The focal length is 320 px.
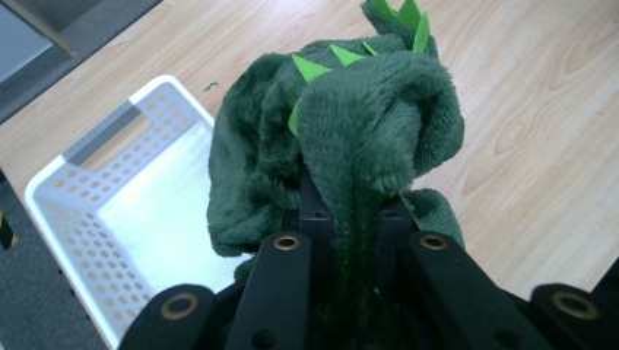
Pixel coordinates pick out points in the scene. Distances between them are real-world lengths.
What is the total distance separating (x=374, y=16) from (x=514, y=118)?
10.25 inches

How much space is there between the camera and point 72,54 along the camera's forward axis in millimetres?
1222

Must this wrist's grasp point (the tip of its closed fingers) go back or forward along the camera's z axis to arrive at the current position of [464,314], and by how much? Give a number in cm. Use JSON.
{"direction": "back", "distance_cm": 6.0}

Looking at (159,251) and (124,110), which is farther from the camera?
(159,251)

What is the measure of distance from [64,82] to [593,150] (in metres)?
0.623

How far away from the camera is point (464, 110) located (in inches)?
13.23

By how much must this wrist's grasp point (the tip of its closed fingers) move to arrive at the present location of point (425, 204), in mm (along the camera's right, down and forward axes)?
(35, 5, 10)

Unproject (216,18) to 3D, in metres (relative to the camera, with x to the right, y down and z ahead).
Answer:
(-0.123, -0.211, 0.423)

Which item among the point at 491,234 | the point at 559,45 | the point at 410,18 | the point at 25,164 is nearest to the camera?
the point at 410,18

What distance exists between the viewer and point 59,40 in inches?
46.78

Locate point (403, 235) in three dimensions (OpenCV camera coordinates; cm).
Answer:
(2.4, 1.5, 8.0)

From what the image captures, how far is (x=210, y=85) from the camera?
387 mm

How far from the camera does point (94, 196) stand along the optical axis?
0.334 meters

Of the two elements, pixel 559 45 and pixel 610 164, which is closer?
pixel 610 164

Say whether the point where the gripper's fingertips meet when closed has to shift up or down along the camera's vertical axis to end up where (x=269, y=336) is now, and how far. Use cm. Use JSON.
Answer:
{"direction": "down", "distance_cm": 1.9}

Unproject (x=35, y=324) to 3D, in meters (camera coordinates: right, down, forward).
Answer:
(-0.805, 0.445, 0.929)

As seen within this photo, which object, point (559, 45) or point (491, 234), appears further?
point (559, 45)

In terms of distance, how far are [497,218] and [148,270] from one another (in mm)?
347

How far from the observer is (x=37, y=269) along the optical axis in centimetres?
98.2

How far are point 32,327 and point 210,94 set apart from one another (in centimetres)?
103.9

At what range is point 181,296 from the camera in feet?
0.201

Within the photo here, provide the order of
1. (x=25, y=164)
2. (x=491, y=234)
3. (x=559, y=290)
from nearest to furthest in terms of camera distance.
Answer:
(x=559, y=290), (x=491, y=234), (x=25, y=164)

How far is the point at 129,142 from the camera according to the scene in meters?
0.322

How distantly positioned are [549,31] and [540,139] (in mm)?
138

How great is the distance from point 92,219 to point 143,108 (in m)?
0.133

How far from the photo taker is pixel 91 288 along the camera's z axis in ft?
0.824

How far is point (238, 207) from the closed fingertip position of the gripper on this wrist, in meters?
0.042
